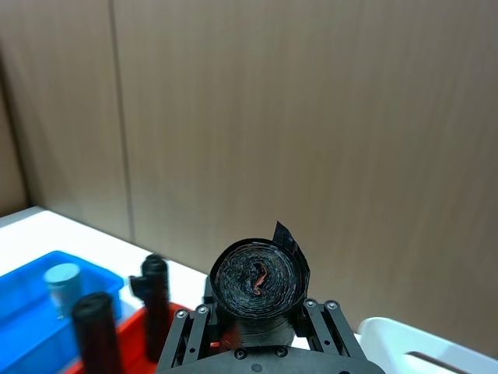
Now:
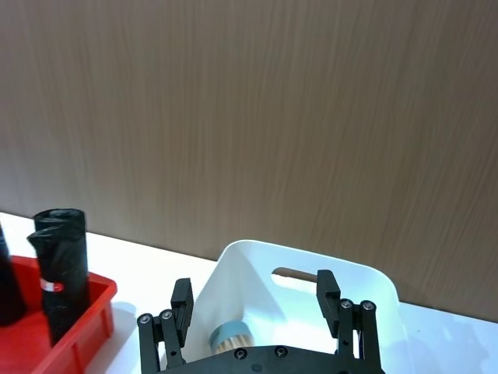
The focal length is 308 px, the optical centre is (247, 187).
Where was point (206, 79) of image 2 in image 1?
[347, 160]
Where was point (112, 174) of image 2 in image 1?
[243, 231]
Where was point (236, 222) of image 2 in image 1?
[359, 291]
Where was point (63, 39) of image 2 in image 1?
[220, 118]
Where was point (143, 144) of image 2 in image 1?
[276, 209]
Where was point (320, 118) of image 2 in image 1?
[466, 205]
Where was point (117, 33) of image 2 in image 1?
[269, 117]
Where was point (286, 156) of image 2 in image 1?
[423, 237]
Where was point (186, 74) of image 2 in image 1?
[328, 154]
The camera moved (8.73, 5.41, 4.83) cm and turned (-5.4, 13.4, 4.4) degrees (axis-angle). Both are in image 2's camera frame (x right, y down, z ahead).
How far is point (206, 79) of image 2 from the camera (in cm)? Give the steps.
Same point in image 1: (347, 160)
Lens distortion: small
Without the rotation = (347, 160) rotated by (5.4, -13.4, -4.4) degrees = (269, 128)
Disparity in x = 269 - 206 = 63 px
Pixels from centre = 269 - 247 = 22 px
Depth = (focal length * move right - pixels from centre * move ahead) / disparity = (308 * 8.73 - 22 * 4.83) / 63 = (2688.84 - 106.26) / 63 = 2582.58 / 63 = 41.0 cm
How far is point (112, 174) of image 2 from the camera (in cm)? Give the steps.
Same point in image 1: (243, 231)
Lens distortion: small
Without the rotation = (243, 231) rotated by (5.4, -13.4, -4.4) degrees = (172, 205)
Disparity in x = 172 - 112 = 60 px
Pixels from centre = 172 - 247 = -75 px
Depth = (focal length * move right - pixels from centre * move ahead) / disparity = (308 * 8.73 - (-75) * 4.83) / 60 = (2688.84 - (-362.25)) / 60 = 3051.09 / 60 = 50.9 cm
